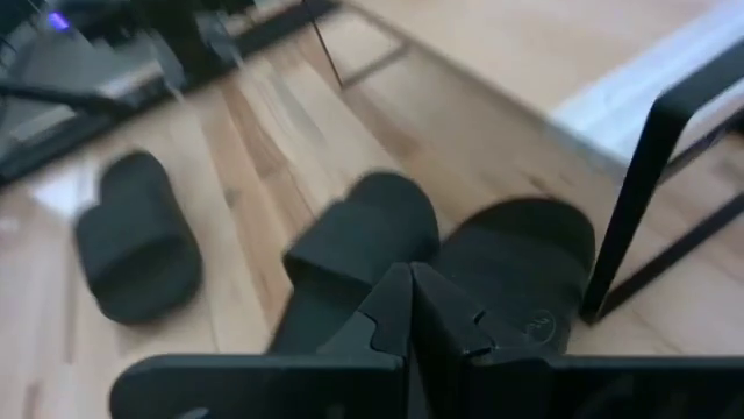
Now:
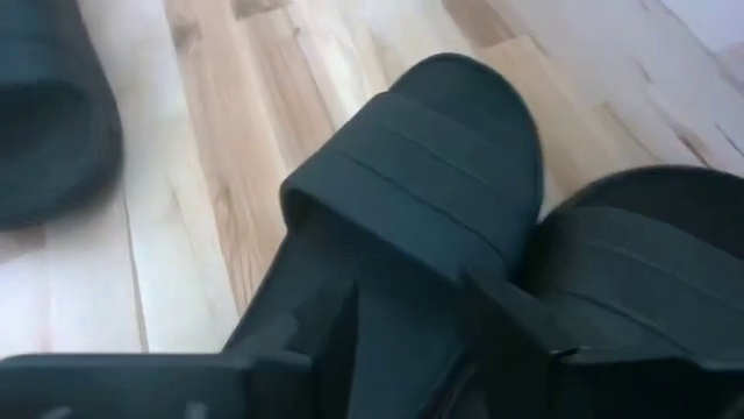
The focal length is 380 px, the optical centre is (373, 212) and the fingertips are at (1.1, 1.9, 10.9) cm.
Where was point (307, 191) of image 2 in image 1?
[298, 256]
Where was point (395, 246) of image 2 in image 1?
[352, 277]
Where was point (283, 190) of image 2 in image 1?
[285, 259]
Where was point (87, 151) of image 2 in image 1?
[185, 269]
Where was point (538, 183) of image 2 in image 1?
[435, 224]
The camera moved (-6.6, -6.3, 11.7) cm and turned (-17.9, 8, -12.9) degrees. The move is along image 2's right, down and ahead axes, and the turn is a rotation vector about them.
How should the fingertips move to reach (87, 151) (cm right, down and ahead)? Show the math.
Match in image 1: (185, 269)
Lens distortion: small
With the camera's turn undone = (185, 269) rotated by (17.9, -8, 12.9) degrees = (114, 95)
Shift in y = 95 - 151 = -56 px
Pixels from centre = 95 - 212 = -117 px
Depth = (focal length * move down - pixels from centre * move ahead) / shift = (380 * (-6.3) - (-117) * 11.7) / (-56) = (-2394 - (-1368.9)) / (-56) = -1025.1 / (-56) = 18.3 cm
Right of the camera ~ -14.0 cm
Down from the camera ~ -2.9 cm
Offset = (right, down, depth) - fingertips = (-14.0, -2.9, 18.3) - (1.1, 1.9, 10.9) = (-15.1, -4.8, 7.4) cm
Would the fingertips close on that exact spot? no
